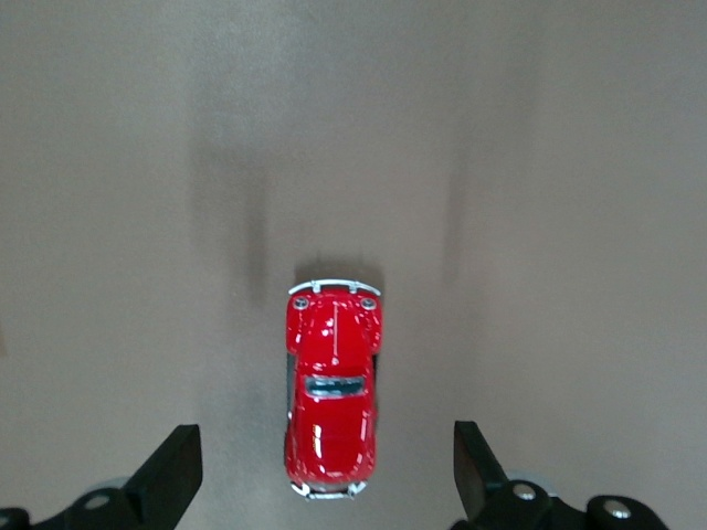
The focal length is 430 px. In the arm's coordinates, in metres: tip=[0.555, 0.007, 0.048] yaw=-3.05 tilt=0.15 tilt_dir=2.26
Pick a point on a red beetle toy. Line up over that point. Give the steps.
Red beetle toy: at (331, 387)
Spot straight below the gripper: (328, 394)
Error right in the image ≈ 0.001 m
Error up in the image ≈ 0.003 m
Image right, in the arm's axes = (cos(yaw), sin(yaw)) = (cos(-3.05), sin(-3.05)) = (-0.996, -0.091)
Image up, in the arm's axes = (-sin(yaw), cos(yaw)) = (0.091, -0.996)
Move = error right × image right + error up × image up = 0.001 × (-0.996, -0.091) + 0.003 × (0.091, -0.996) = (-0.001, -0.003) m
Goal = tip + move = (0.555, 0.007) + (-0.001, -0.003) = (0.554, 0.004) m
Distance to move = √((-0.001)² + (-0.003)²) = 0.003 m
Already lined up (within 0.02 m)? 0.003 < 0.02, so yes
